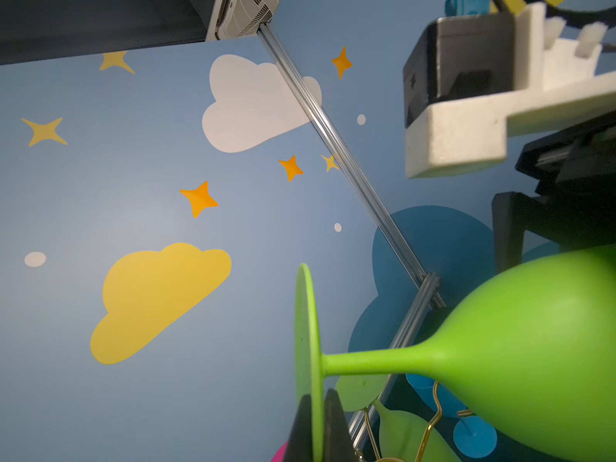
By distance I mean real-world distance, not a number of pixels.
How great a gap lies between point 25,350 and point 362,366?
1.581ft

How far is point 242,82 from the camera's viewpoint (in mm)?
676

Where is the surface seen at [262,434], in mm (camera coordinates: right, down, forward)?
(-86, 359, 461)

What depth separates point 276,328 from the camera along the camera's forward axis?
21.18 inches

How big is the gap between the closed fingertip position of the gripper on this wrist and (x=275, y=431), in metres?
0.496

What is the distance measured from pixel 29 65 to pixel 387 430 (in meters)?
0.711

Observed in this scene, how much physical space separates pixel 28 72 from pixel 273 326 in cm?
56.0

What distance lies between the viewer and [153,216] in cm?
47.5

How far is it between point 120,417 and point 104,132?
43.0 cm

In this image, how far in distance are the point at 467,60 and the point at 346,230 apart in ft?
2.170

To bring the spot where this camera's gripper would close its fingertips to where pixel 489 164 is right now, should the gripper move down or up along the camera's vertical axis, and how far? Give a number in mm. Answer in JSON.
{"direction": "up", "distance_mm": 82}

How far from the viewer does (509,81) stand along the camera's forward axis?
7.8 cm

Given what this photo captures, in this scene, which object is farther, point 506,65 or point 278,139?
point 278,139

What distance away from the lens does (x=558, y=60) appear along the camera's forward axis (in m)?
0.076

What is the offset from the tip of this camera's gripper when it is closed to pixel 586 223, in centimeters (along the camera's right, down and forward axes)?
(14.1, -6.3, 4.1)

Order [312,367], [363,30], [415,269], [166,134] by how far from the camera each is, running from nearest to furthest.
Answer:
1. [312,367]
2. [166,134]
3. [363,30]
4. [415,269]

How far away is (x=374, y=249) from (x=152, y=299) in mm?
578

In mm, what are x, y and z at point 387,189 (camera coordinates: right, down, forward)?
(236, -109, 774)

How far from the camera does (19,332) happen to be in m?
0.344

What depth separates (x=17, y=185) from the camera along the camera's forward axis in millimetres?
392

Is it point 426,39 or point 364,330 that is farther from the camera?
point 364,330

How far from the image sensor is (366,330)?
0.674 m

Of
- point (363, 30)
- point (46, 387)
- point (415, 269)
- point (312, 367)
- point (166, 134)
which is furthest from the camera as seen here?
point (415, 269)

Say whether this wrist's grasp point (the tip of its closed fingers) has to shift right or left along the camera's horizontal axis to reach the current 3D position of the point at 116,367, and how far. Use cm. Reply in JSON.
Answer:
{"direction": "left", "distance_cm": 29.0}

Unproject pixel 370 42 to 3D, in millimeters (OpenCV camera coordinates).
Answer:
(144, -397, 630)

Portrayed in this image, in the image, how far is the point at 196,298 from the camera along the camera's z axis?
472mm
